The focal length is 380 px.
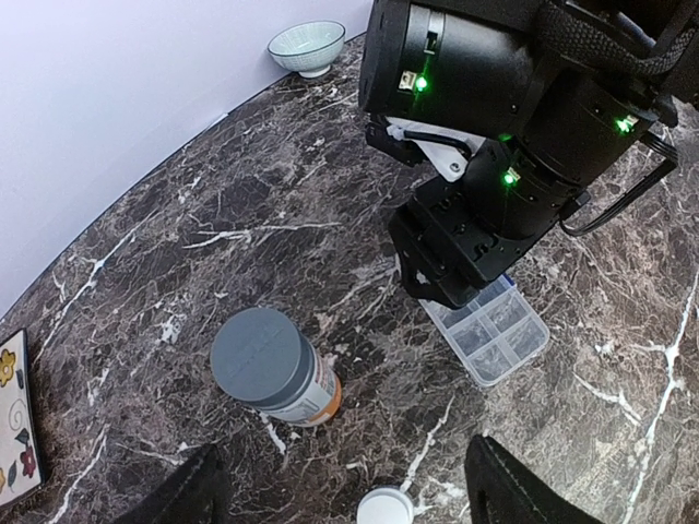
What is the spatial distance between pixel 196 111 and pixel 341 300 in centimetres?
37.7

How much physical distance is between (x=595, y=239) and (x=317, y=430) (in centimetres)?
29.2

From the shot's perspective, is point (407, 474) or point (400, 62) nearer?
point (400, 62)

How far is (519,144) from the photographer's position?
14.8 centimetres

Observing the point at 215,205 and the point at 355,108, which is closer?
the point at 215,205

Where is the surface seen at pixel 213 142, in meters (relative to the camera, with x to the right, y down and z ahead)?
(-0.170, -0.162, 0.467)

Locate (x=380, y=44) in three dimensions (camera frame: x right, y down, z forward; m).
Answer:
(0.013, -0.070, 0.106)

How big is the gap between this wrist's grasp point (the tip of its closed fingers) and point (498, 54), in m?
0.132

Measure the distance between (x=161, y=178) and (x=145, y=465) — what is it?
35.2cm

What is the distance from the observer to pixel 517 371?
0.250 metres

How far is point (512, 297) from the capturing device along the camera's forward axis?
254mm

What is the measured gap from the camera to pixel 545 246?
297mm

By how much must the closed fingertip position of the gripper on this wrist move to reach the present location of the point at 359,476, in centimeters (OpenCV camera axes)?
(1.1, 9.6, 14.3)

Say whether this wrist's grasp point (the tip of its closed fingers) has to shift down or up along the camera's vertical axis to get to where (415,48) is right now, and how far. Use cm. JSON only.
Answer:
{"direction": "up", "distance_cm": 12.0}

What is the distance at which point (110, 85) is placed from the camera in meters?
0.384

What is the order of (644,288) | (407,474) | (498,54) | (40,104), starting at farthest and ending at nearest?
1. (40,104)
2. (644,288)
3. (407,474)
4. (498,54)

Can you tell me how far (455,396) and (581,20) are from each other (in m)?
0.241

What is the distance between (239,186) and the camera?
16.12 inches

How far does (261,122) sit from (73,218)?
1.008ft

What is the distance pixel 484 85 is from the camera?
0.354 ft

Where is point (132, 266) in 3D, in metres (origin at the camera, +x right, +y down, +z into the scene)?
(-0.235, 0.004, 0.381)

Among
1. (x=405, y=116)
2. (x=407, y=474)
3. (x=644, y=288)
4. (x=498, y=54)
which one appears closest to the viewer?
(x=498, y=54)

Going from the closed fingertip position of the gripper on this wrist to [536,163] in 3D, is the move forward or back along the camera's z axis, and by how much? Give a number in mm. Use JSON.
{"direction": "forward", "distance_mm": 52}

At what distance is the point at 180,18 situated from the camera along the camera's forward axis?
39.0 centimetres

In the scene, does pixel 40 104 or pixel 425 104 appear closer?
pixel 425 104

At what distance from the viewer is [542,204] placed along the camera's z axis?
15.8 cm

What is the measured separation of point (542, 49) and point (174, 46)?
0.477 m
